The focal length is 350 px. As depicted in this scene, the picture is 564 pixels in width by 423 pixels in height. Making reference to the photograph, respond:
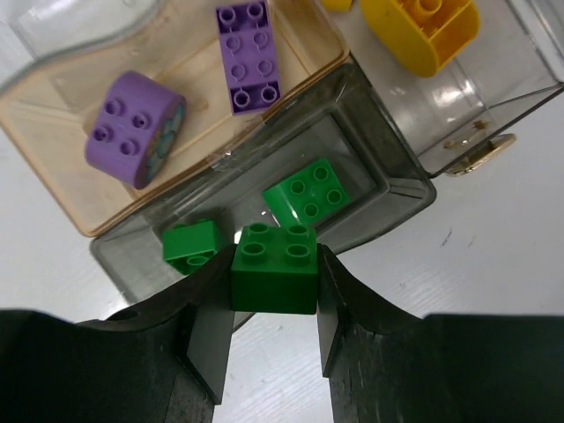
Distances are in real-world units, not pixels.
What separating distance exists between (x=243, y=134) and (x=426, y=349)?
16.5cm

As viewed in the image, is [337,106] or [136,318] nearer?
[136,318]

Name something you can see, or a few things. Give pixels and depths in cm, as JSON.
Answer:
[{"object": "container", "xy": [388, 189], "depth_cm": 23.1}, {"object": "green brick", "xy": [274, 263], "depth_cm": 12.4}]

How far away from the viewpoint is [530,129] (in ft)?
0.752

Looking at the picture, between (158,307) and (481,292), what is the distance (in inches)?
9.15

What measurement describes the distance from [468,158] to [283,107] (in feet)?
0.349

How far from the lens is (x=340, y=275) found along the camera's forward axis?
10.6cm

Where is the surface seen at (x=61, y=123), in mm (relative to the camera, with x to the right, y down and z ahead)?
(-137, -51, 206)

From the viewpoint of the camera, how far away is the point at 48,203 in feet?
0.775

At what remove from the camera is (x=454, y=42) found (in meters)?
0.192

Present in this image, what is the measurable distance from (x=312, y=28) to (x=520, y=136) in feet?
0.513

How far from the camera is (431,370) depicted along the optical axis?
3.4 cm

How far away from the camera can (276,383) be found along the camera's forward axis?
0.247 m

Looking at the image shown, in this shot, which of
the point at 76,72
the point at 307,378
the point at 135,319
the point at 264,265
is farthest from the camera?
the point at 307,378

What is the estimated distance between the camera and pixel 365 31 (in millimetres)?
222

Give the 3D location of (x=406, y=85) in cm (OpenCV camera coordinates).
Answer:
(7.7, -8.1, 22.6)

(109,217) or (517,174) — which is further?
(517,174)

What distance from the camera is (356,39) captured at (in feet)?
0.731
